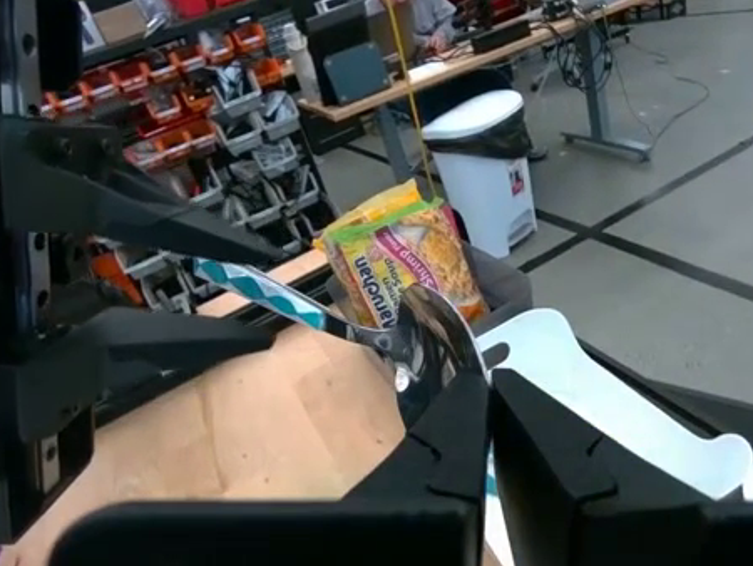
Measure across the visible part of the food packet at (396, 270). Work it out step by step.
Real span ≈ 11.9 cm
Edges: (348, 294), (459, 241)
Span in the image = √((459 - 348)² + (294 - 241)²) = 123 px
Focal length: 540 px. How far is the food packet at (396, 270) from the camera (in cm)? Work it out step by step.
Depth = focal length × real span / span in the image = 540 × 11.9 / 123 = 52.2 cm
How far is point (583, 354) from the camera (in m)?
0.399
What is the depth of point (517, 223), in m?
2.326
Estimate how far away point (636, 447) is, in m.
0.364
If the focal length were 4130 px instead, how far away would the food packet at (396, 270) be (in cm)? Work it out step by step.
Depth = focal length × real span / span in the image = 4130 × 11.9 / 123 = 399.6 cm
